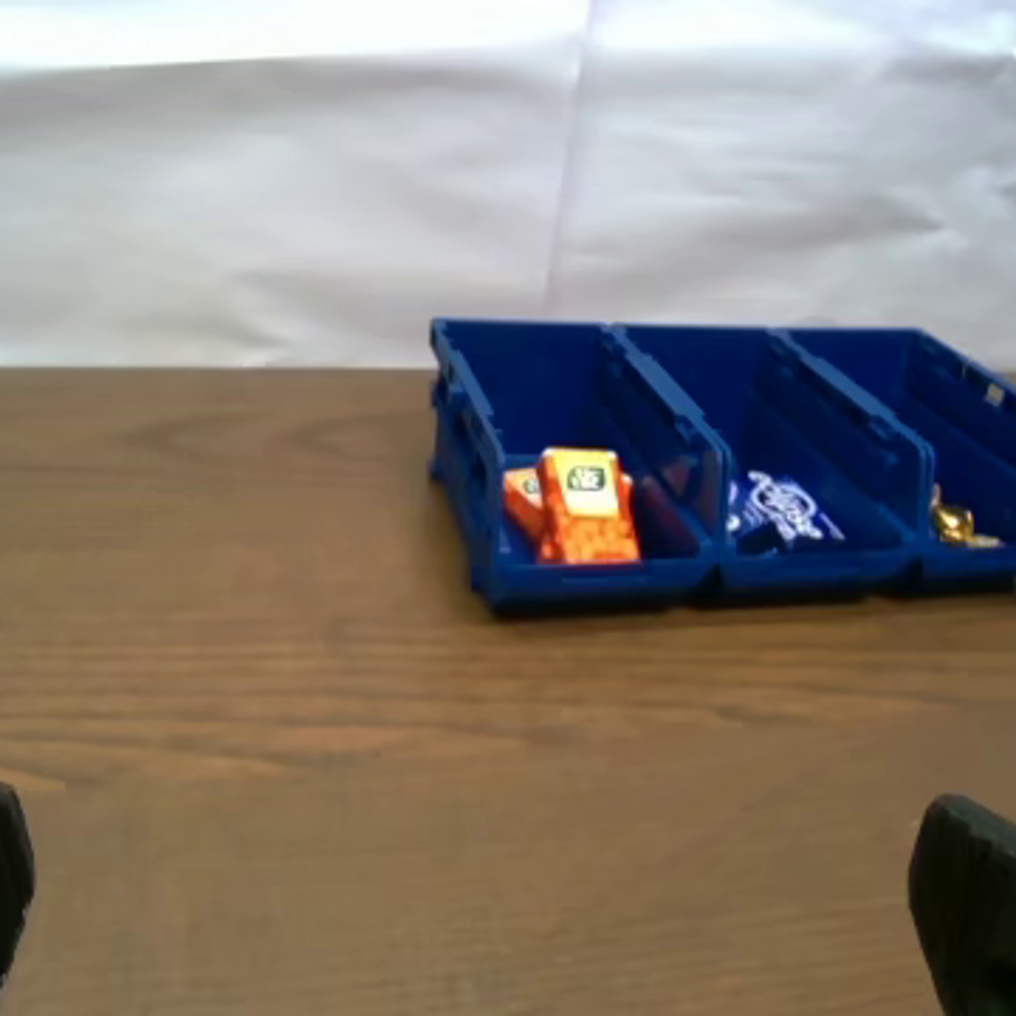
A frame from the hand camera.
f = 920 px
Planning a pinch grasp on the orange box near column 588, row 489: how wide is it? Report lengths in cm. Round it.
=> 4 centimeters
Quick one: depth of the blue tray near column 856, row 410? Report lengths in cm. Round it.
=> 44 centimeters
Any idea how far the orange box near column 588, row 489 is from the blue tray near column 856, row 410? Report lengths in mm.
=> 142 millimeters
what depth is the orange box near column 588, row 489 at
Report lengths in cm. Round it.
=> 41 centimeters
